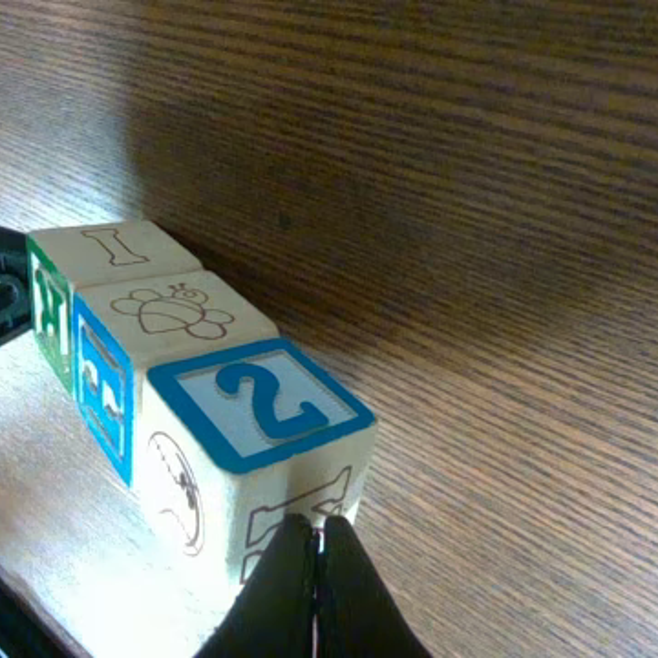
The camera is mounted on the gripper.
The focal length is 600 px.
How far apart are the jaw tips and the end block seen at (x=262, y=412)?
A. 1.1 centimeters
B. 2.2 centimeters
B
